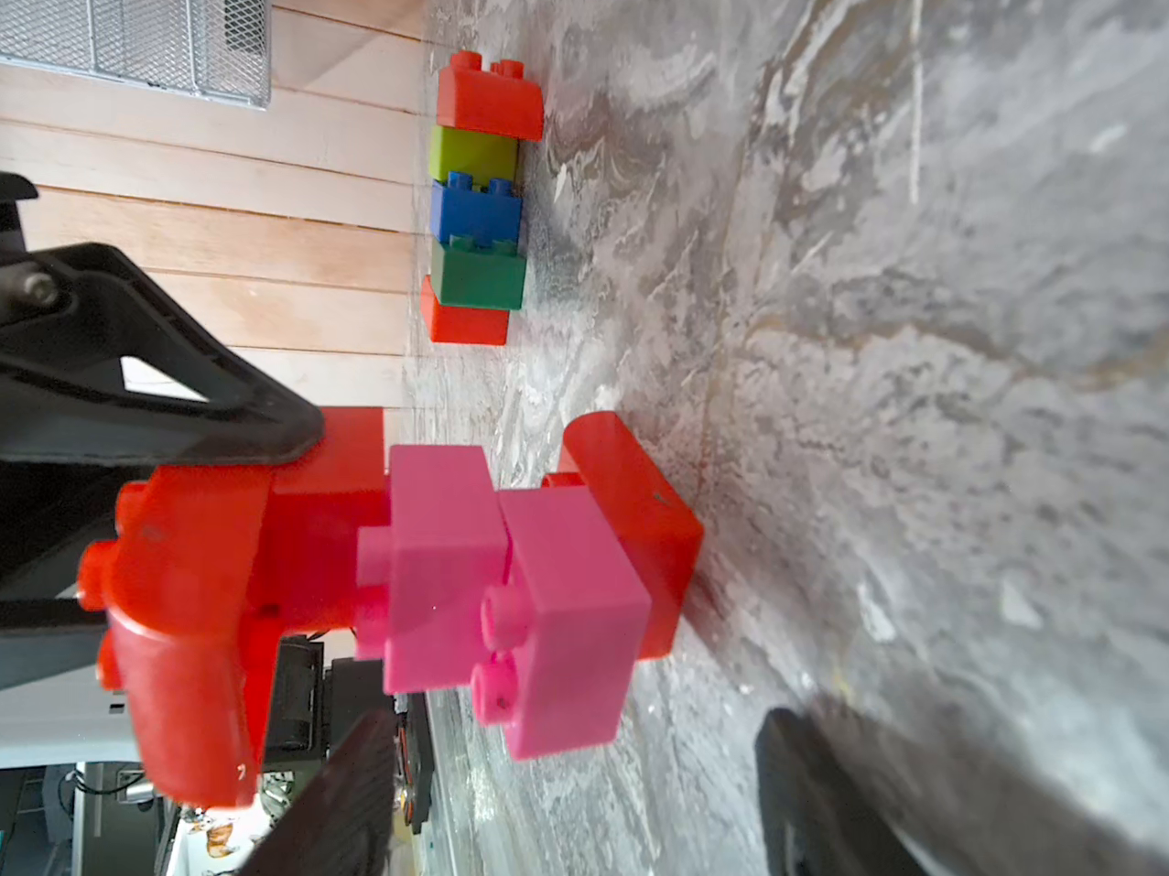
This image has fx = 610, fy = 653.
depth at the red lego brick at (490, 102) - 21.8 cm.
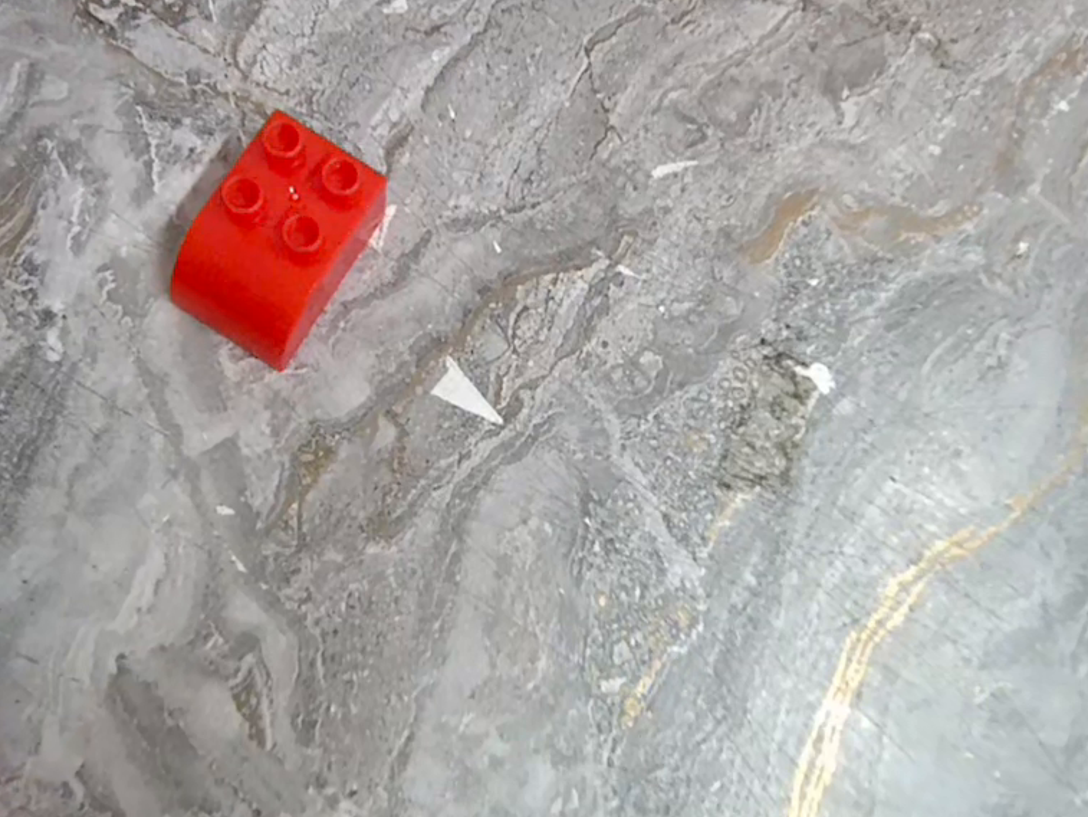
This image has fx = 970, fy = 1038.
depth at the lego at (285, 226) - 21.8 cm.
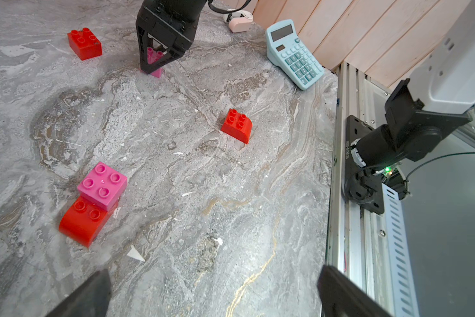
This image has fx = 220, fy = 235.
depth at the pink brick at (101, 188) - 19.9 cm.
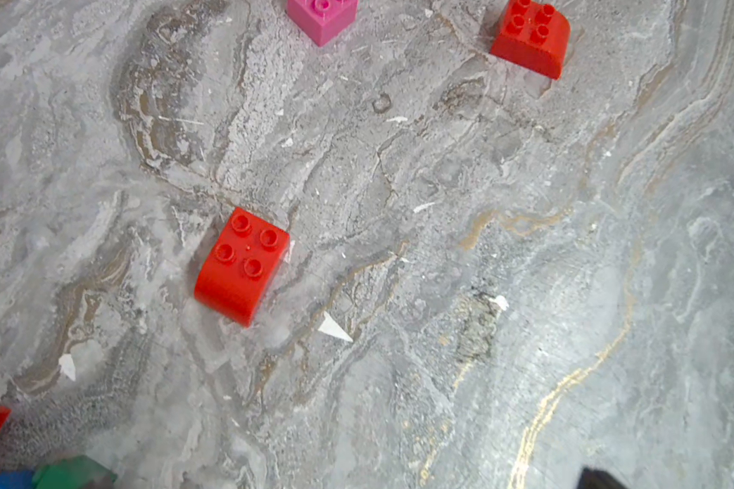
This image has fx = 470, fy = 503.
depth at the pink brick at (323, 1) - 28.2 cm.
